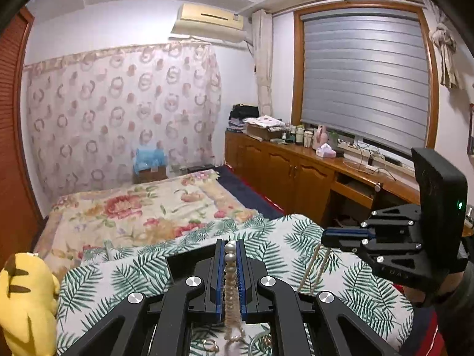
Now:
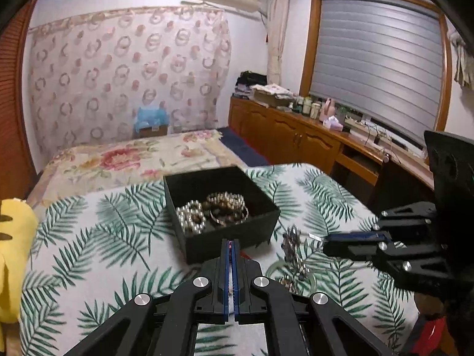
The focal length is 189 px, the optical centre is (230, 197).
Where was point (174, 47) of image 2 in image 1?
[166, 85]
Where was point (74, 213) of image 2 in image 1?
[91, 283]
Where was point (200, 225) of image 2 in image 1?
hidden
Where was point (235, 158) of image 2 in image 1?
[233, 200]
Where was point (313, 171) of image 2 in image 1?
[302, 222]
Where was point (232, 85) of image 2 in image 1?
[225, 119]
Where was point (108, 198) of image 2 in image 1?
[120, 270]
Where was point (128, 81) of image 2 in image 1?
[124, 123]
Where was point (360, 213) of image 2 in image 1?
[345, 261]
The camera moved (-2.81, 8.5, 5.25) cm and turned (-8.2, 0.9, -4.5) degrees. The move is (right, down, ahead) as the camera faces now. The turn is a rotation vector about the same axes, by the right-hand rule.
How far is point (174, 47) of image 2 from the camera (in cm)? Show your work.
Same point in image 1: (166, 85)
Lens distortion: too large to triangulate
Estimated depth ≈ 144.9 cm
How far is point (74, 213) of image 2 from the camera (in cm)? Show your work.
Same point in image 1: (91, 283)
Lens distortion: too large to triangulate
Estimated depth ≈ 24.8 cm
